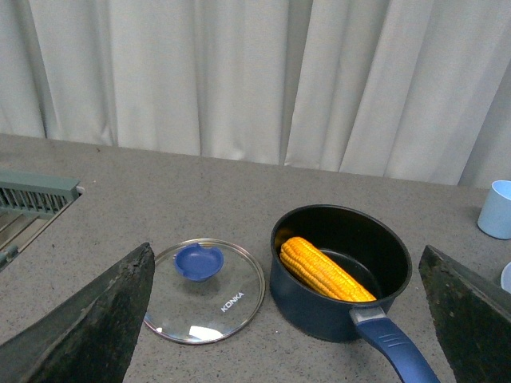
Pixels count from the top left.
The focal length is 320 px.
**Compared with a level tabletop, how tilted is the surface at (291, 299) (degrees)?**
87

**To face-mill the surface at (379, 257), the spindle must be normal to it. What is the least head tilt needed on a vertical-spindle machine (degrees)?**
87

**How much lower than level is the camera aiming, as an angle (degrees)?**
34

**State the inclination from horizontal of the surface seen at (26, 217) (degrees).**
2

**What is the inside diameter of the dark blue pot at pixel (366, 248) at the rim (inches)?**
6.2

